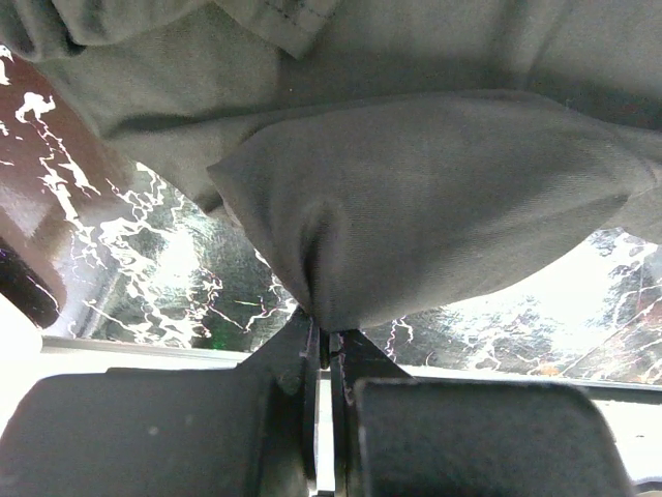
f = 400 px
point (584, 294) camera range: 10.4 inches
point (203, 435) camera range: 1.6 inches
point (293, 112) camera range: 6.8 inches
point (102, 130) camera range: 7.0 inches
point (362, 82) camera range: 6.4 inches
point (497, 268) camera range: 6.7 inches
